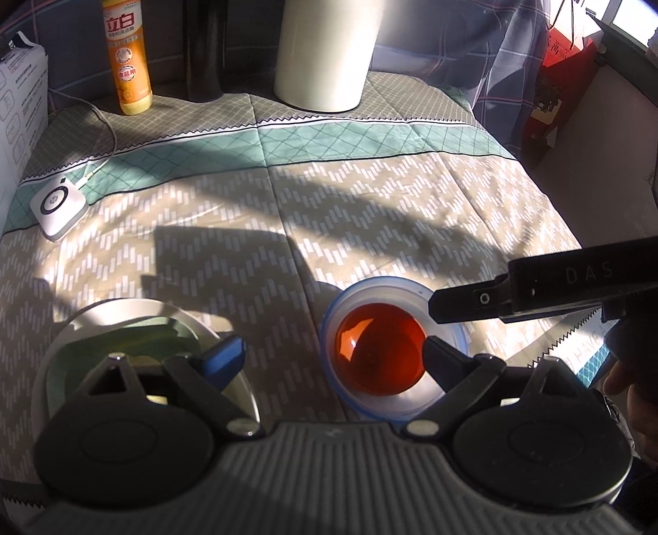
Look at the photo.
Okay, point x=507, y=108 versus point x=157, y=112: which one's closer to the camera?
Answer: Point x=157, y=112
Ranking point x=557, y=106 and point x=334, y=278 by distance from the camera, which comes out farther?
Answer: Point x=557, y=106
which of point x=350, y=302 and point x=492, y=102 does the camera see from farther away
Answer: Point x=492, y=102
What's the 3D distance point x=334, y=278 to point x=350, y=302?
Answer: 6.1 centimetres
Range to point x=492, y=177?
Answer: 39.6 centimetres
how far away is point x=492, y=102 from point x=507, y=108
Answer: 6.7 centimetres
